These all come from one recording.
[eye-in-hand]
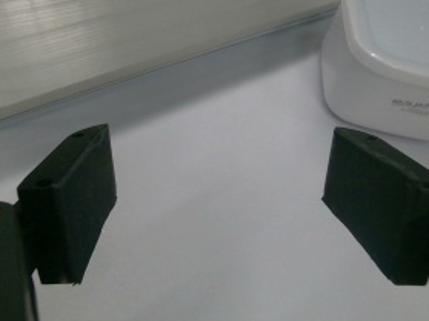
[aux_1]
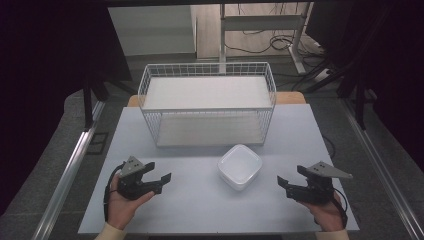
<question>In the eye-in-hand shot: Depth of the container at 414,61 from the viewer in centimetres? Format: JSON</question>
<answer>{"answer_cm": 22.5}</answer>
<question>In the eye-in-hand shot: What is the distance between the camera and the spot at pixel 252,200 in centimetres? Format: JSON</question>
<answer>{"answer_cm": 21.7}</answer>
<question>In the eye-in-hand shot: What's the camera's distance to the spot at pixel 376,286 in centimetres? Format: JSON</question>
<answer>{"answer_cm": 19.8}</answer>
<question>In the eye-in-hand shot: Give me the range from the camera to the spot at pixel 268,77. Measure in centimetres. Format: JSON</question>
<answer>{"answer_cm": 29.2}</answer>
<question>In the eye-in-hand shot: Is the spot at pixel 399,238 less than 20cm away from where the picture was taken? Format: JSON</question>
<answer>{"answer": true}</answer>
